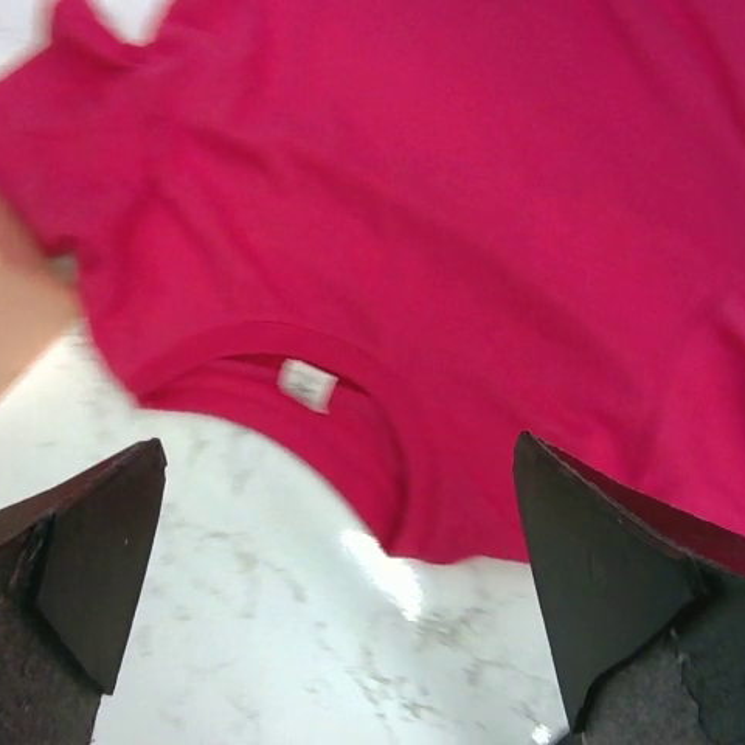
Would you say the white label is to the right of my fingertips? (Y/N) N
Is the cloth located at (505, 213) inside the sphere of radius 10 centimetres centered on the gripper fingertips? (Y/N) N
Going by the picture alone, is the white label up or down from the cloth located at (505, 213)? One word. Down
